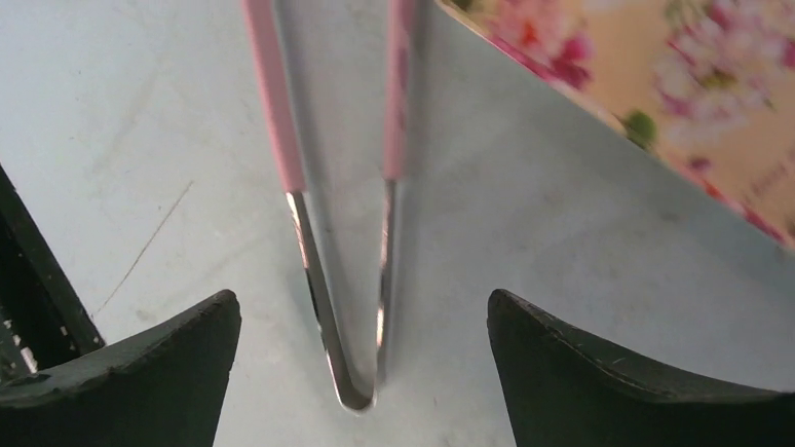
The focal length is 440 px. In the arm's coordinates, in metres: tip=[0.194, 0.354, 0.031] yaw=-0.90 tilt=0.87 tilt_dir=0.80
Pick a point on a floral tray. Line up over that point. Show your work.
Floral tray: pixel (675, 67)
Where the gripper would land: (371, 291)
Gap right in the picture ≈ 0.106 m
Gap up in the picture ≈ 0.078 m
Picture right, in the arm's axes = (cos(yaw), sin(yaw)) = (cos(-0.90), sin(-0.90)) = (0.622, -0.783)
Picture up, in the arm's axes = (-sin(yaw), cos(yaw)) = (0.783, 0.622)
Move = gap right × picture right + gap up × picture up = 0.106 × (0.622, -0.783) + 0.078 × (0.783, 0.622) = (0.127, -0.034) m
New position = tip + move = (0.194, 0.354) + (0.127, -0.034) = (0.321, 0.320) m
Length of the move = √(0.127² + (-0.034)²) = 0.131 m
Lined up to begin with (within 0.02 m)? 0.131 ≥ 0.02, so no
